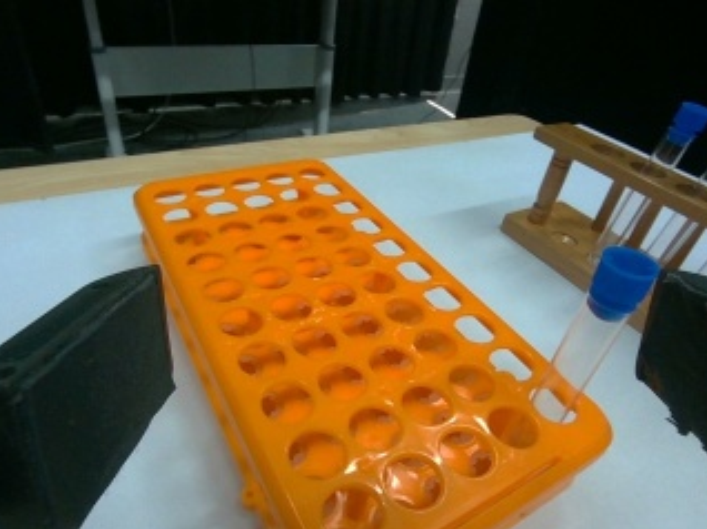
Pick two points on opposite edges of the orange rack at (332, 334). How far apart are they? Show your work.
True size ~ 13.7 cm
Opposite edges: (238, 470), (431, 254)
Size in the image = sqrt((431 - 238)**2 + (470 - 254)**2) = 290 px
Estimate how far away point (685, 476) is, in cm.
22.2
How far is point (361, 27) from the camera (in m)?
2.252
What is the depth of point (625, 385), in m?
0.263
